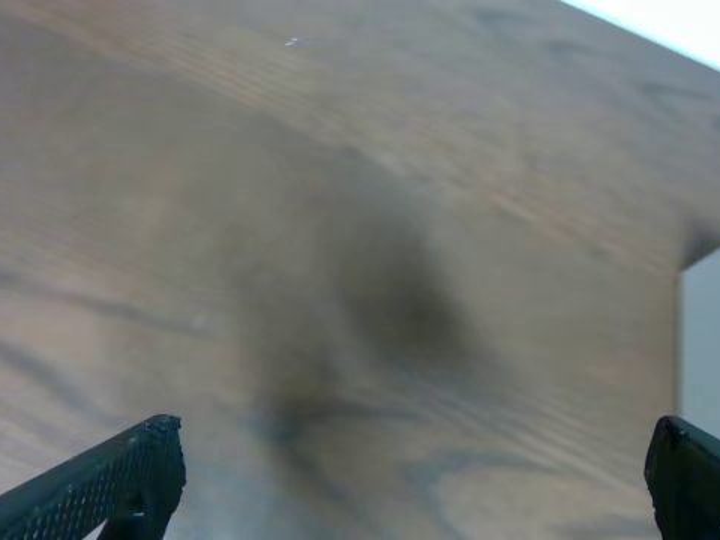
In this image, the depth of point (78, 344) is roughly 30.5 cm.
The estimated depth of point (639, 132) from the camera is 46.9 cm.
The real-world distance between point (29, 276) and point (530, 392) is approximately 33.2 cm.
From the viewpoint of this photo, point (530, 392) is 33.0 cm away.
